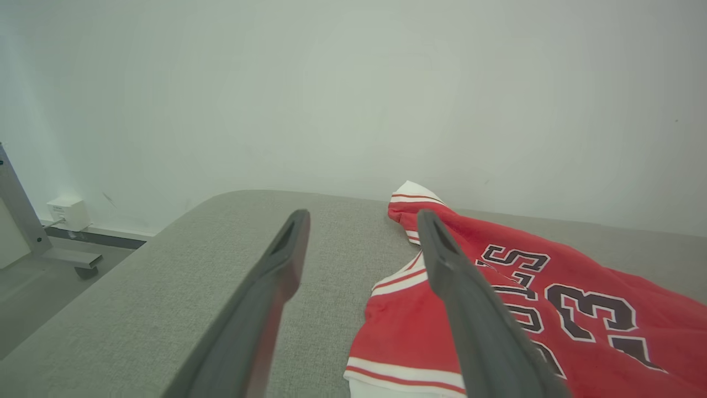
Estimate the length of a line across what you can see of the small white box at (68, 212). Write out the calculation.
Real size ≈ 10.4 cm
Edge pixels: (63, 197), (75, 231)
Size in pixels = √((75 − 63)² + (231 − 197)²) = 36 px
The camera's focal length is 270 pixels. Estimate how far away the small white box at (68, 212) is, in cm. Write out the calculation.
Distance = focal length × real size / size in pixels = 270 × 10.4 / 36 = 78.0 cm
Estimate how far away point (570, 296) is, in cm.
27.4
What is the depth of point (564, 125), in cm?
56.7
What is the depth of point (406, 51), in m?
0.542
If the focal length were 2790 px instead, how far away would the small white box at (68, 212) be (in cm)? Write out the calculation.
Distance = focal length × real size / size in pixels = 2790 × 10.4 / 36 = 806.0 cm
